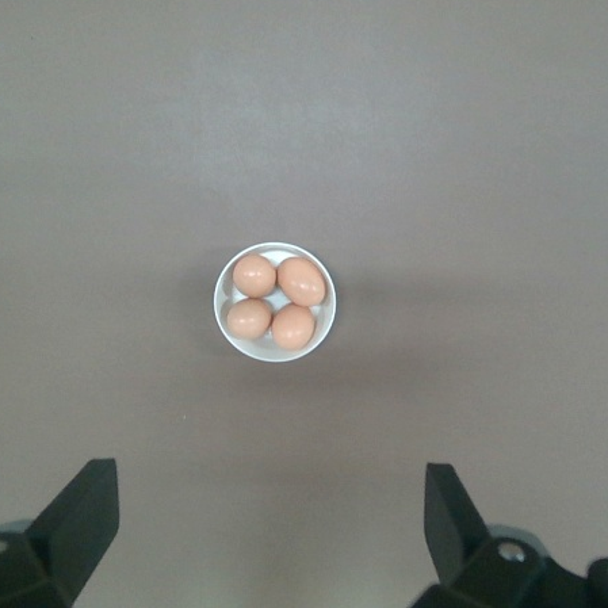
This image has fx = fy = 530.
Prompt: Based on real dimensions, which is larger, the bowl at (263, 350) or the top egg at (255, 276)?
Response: bowl

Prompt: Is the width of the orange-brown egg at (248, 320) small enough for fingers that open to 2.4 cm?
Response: no

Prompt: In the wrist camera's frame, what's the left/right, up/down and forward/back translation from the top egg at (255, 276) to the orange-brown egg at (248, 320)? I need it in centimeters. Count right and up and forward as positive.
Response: [-0.8, -4.2, 1.0]

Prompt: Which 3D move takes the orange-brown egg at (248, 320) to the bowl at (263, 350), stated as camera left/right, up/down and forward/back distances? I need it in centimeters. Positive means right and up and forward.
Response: [1.3, -3.1, 1.5]

